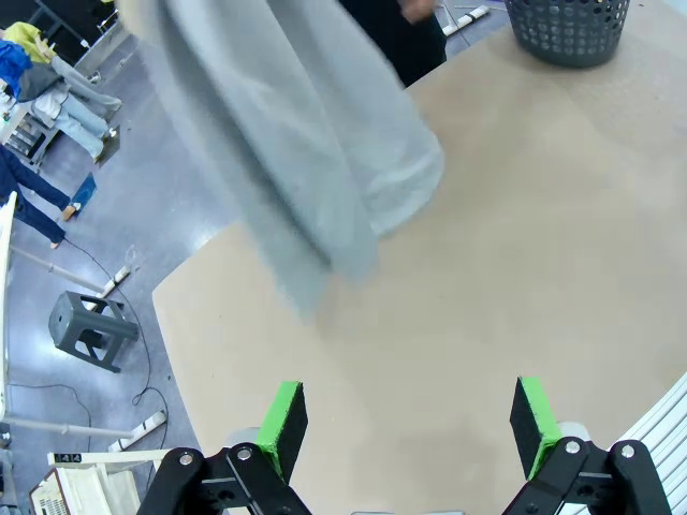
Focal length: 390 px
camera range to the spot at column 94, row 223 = 246.4 cm.
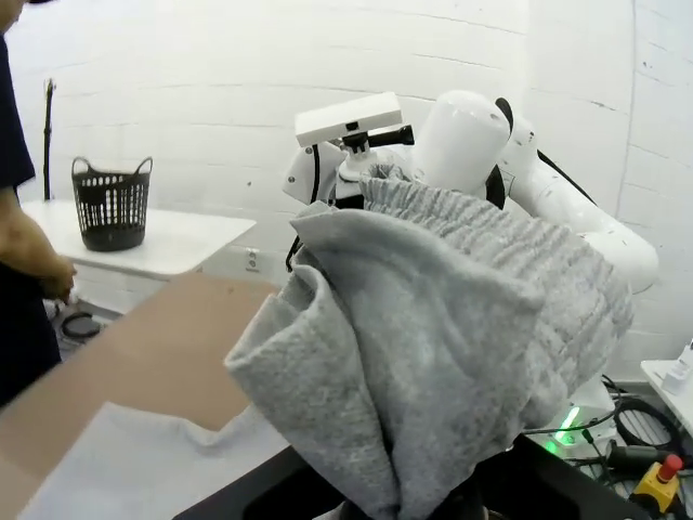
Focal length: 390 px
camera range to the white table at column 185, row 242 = 107.8 cm.
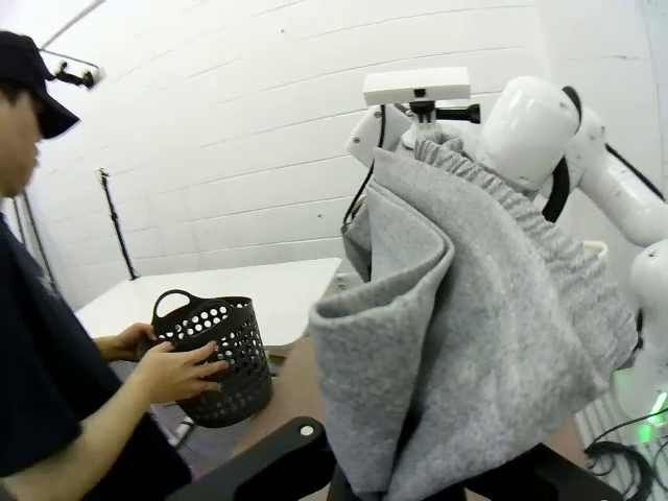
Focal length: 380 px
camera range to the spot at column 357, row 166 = 180.4 cm.
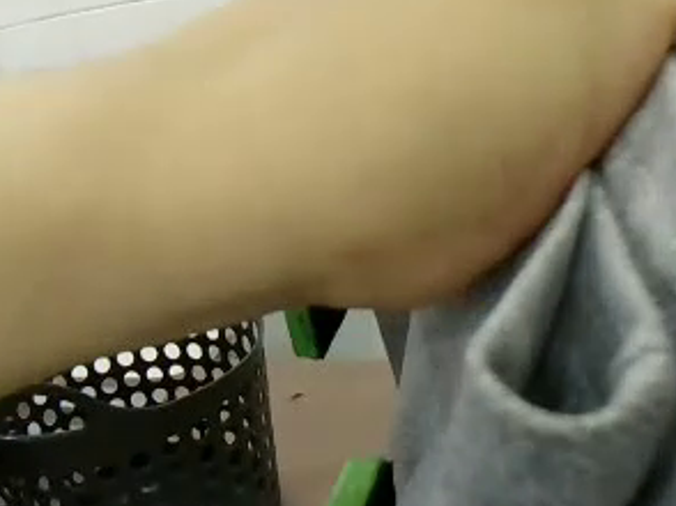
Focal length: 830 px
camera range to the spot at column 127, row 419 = 47.9 cm.
